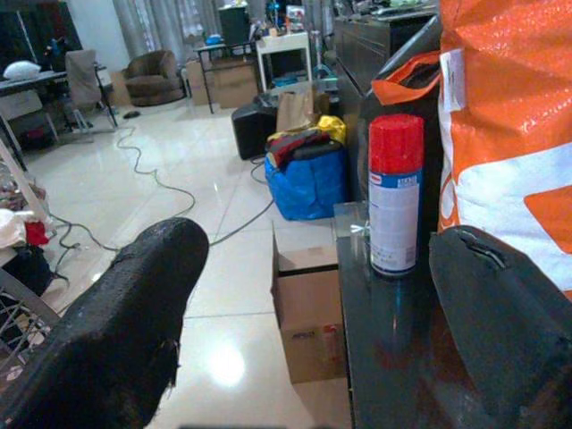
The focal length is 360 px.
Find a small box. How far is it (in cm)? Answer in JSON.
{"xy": [305, 283], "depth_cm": 108.2}
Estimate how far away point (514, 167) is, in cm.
27.4
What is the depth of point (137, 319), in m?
0.065
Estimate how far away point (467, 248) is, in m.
0.083
